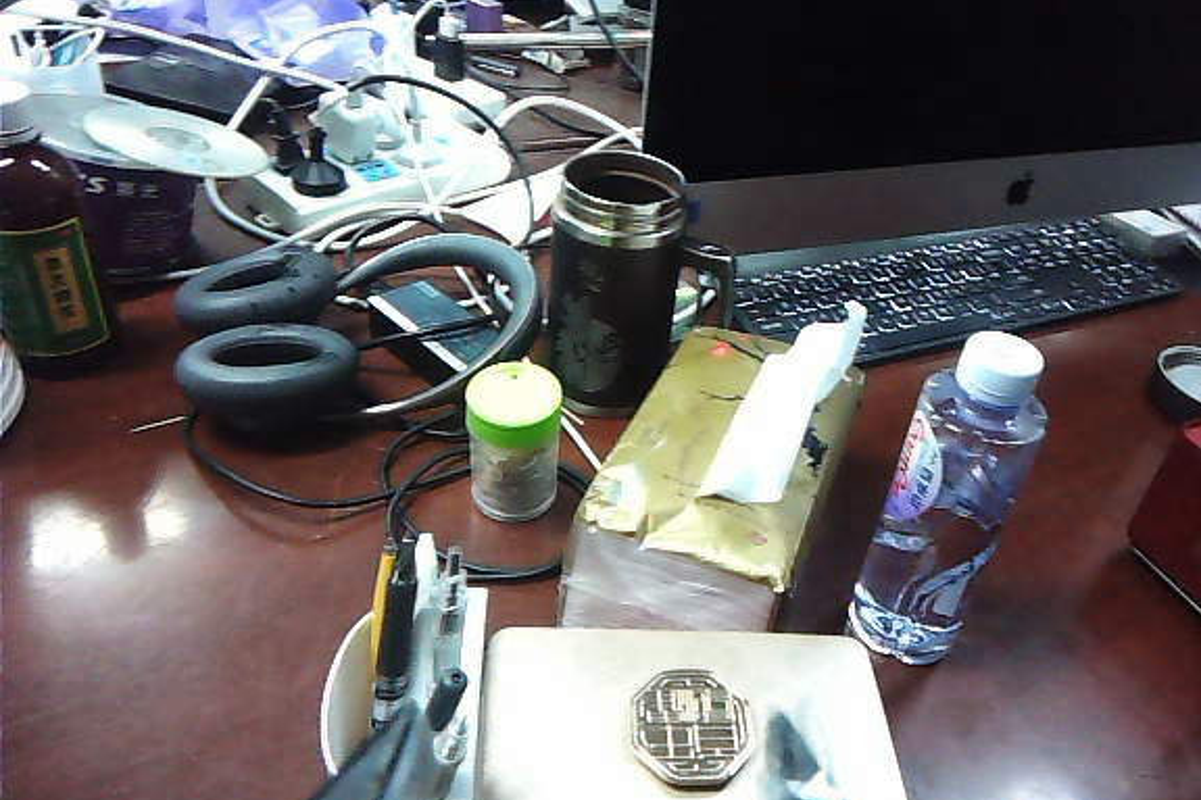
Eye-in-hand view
3D distance between the pen holder at (342, 698) and the wooden box at (689, 738)	12.0 cm
the wooden box width (real)	4.1 cm
the pen holder observed depth	32.8 cm
